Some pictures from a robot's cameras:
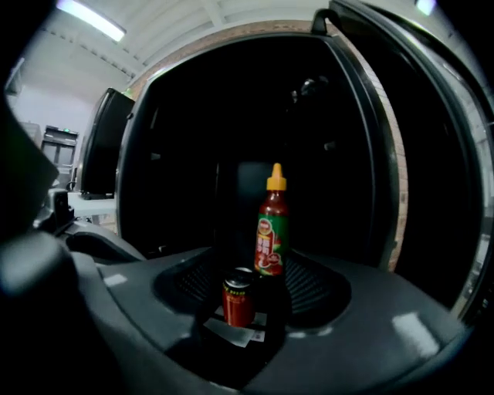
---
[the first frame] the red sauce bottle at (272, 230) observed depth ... 15.6cm
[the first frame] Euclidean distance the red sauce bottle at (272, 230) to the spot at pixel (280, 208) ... 3.5cm
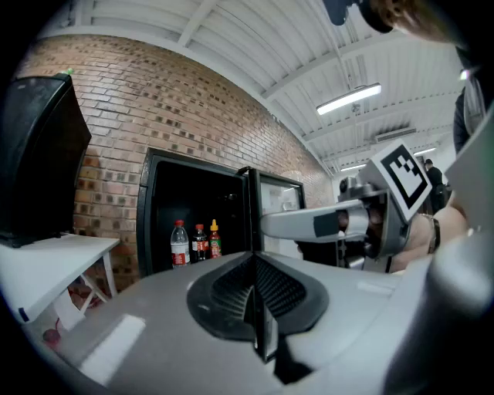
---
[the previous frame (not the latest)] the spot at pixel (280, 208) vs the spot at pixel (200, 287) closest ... The spot at pixel (200, 287)
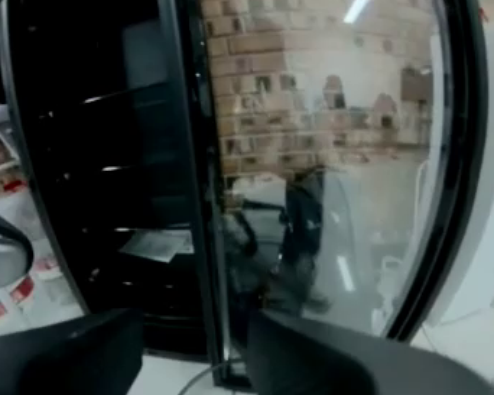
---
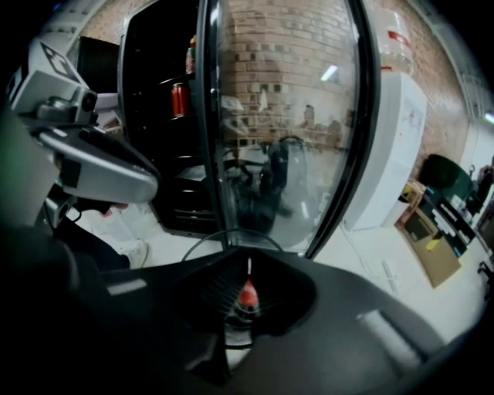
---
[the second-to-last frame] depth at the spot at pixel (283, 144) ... 69.5cm
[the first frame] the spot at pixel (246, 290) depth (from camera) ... 15.9cm
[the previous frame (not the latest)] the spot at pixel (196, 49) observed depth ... 20.9cm
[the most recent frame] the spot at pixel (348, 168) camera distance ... 22.1cm
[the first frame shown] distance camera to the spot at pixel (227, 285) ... 16.5cm
